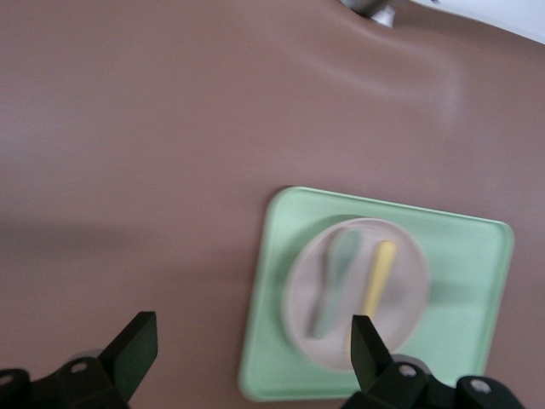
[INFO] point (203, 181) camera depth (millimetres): 359
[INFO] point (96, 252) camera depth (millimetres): 336
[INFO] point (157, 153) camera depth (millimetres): 342
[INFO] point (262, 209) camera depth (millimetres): 381
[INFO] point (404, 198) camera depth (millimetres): 433
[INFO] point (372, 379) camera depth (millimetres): 114
